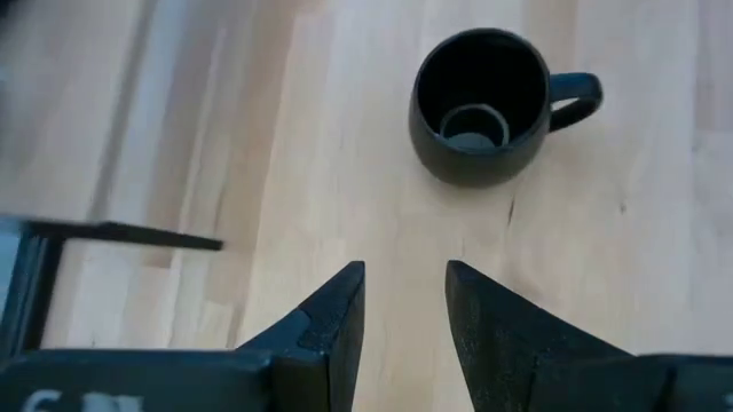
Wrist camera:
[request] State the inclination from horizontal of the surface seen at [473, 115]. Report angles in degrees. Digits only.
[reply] 45
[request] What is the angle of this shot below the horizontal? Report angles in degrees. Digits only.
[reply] 75
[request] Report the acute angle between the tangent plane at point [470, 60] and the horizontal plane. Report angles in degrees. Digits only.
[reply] 76
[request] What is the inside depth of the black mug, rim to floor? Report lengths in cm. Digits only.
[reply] 9
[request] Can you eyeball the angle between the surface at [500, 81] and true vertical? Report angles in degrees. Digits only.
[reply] 15
